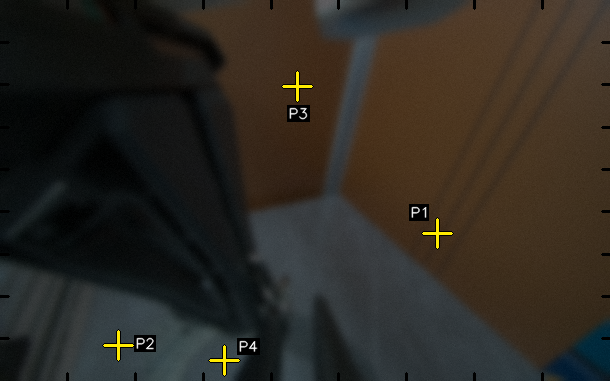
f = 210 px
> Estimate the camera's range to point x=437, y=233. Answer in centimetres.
52.4
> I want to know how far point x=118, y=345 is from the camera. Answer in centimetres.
33.9
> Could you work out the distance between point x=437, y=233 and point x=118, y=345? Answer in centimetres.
66.4
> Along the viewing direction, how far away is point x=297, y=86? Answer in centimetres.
58.4
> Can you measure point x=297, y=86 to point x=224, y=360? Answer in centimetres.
58.0
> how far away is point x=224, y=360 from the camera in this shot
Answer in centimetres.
34.2
